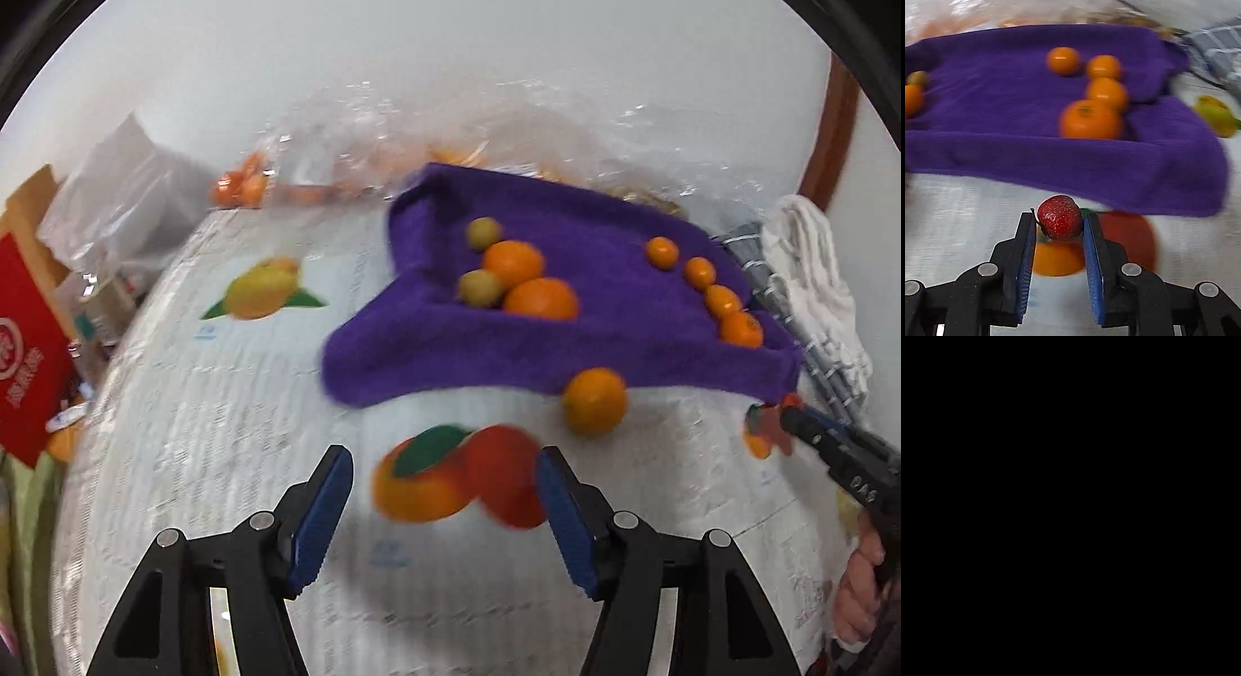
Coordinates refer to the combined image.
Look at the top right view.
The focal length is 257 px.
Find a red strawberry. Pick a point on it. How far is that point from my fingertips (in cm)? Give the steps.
Where the fingertips would meet: at (1061, 227), depth ≈ 12.9 cm
Red strawberry: at (1059, 217), depth ≈ 11.3 cm
Forward = object depth - fingertip depth = 11.3 - 12.9 = -1.6 cm
Right of the fingertips ≈ -0.1 cm
Down from the fingertips ≈ -0.9 cm
Distance = √(forward² + right² + down²) = √((-1.6)² + (-0.1)² + (-0.9)²) = 1.8 cm
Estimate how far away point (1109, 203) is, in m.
0.160
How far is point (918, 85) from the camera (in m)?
0.269
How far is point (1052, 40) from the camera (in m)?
0.299
